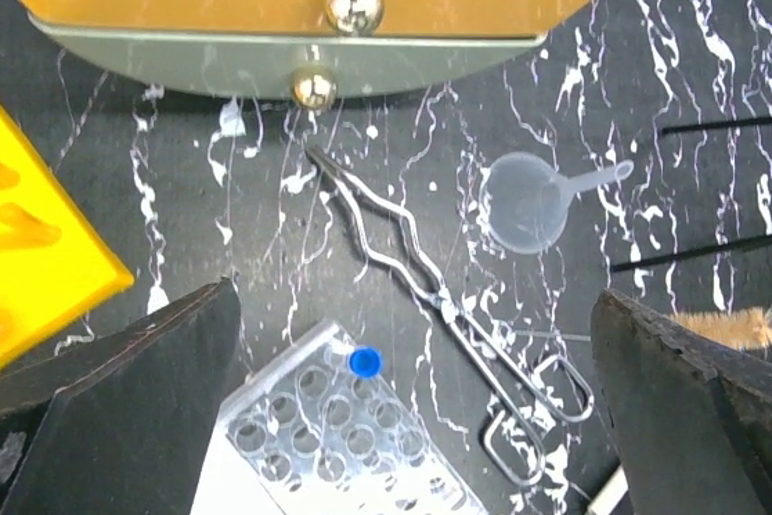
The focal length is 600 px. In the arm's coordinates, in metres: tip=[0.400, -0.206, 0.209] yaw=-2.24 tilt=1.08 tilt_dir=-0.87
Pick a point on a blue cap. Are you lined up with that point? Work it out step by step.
Blue cap: at (363, 357)
Going straight down, the gripper lands at: (293, 310)
Error right in the picture ≈ 0.017 m
Error up in the picture ≈ -0.022 m
Picture right, in the arm's axes = (cos(yaw), sin(yaw)) = (cos(-2.24), sin(-2.24)) = (-0.620, -0.784)
Picture up, in the arm's axes = (-sin(yaw), cos(yaw)) = (0.784, -0.620)
Move = error right × picture right + error up × picture up = 0.017 × (-0.620, -0.784) + (-0.022) × (0.784, -0.620) = (-0.028, 0.000) m
New position = tip + move = (0.400, -0.206) + (-0.028, 0.000) = (0.372, -0.206) m
Length of the move = √((-0.028)² + 0.000²) = 0.028 m
Lined up (within 0.02 m)? 0.028 ≥ 0.02, so no
